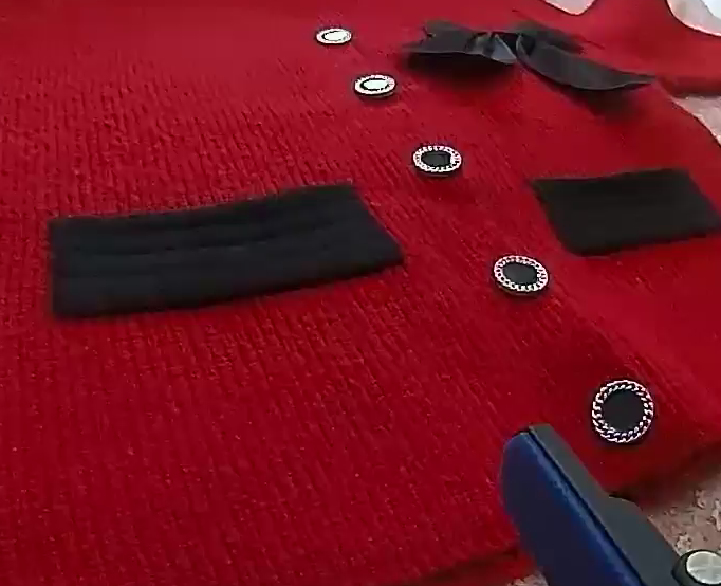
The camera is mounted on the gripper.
What's the range from the camera to the spot at pixel (214, 561), in millimetres? Roughly is fine.
about 146 millimetres
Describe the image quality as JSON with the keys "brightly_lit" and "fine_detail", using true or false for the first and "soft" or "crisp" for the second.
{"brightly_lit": true, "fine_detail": "soft"}
So how far away from us is the small red knit cardigan at (233, 360) in this picture, in millimetres? Roughly is fine.
about 188 millimetres
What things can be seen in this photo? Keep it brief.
A red knit garment with black trim and buttons, and part of a gripper
closer to camera: the spot at pixel (325, 493) or the black bow at (518, 52)?
the spot at pixel (325, 493)
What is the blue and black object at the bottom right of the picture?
A gripper finger
How far into the scene is the spot at pixel (125, 500), counting from the camera, in millimetres? Roughly is fine.
about 150 millimetres
